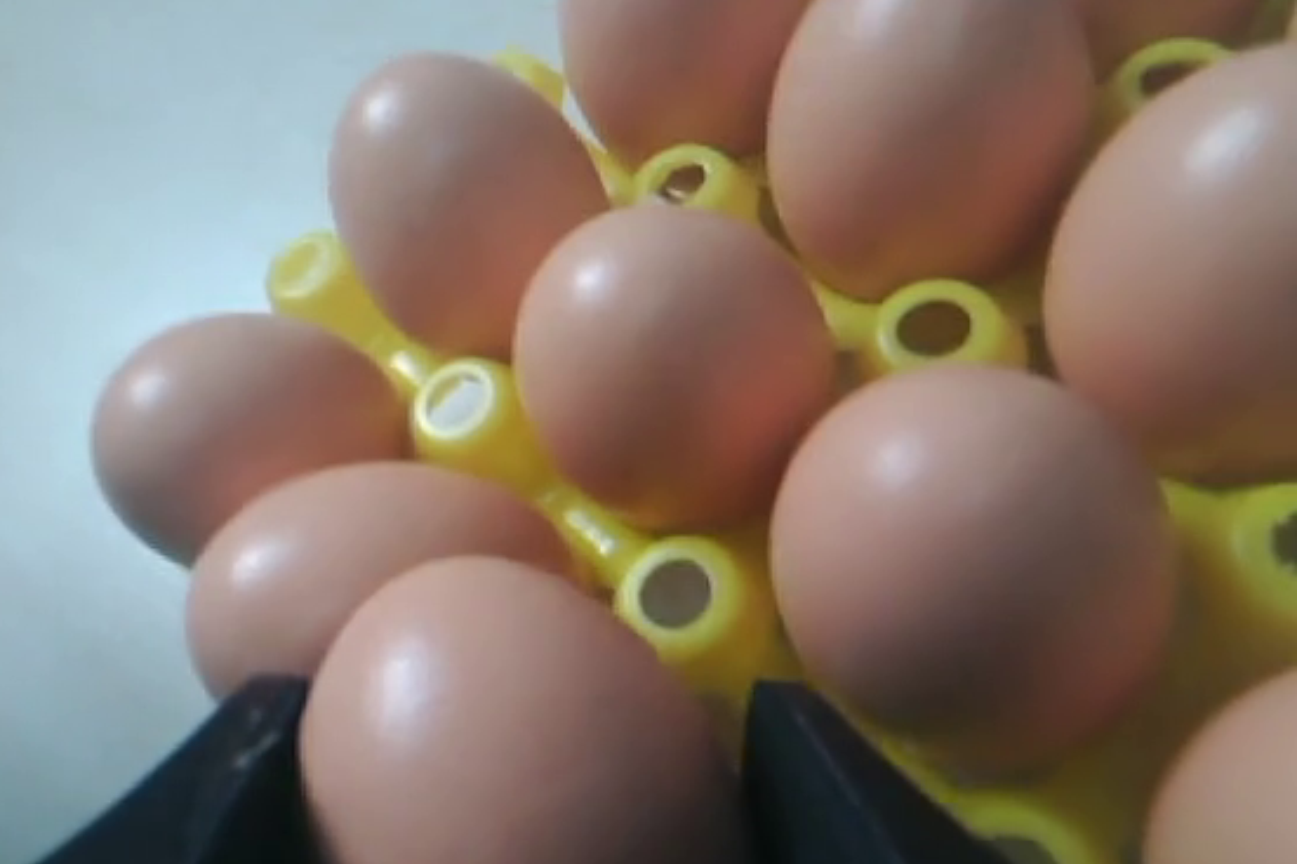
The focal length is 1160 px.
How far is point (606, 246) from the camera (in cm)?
14.5
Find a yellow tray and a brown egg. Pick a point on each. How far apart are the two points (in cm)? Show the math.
Yellow tray: at (679, 594), depth ~ 14.9 cm
Brown egg: at (523, 820), depth ~ 9.0 cm
Difference in the image plane ~ 2.2 cm
Depth difference = 14.9 - 9.0 = 5.9 cm
Total distance = sqrt(difference in the image plane**2 + depth difference**2) = sqrt(2.2**2 + 5.9**2) = 6.3 cm
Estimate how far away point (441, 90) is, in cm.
17.4
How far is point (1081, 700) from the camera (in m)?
0.12
